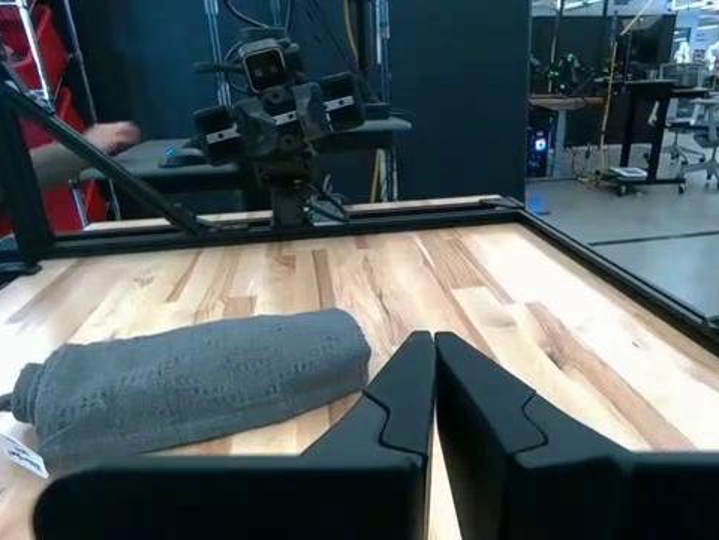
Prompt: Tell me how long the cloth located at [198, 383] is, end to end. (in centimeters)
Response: It measures roughly 24.3 cm.

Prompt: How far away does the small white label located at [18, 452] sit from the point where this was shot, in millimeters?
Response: 321 mm.

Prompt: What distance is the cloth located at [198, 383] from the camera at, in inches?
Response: Maybe 13.5 in.

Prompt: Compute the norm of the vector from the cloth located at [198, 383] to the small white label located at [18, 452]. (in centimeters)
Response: Just about 12.2 cm.

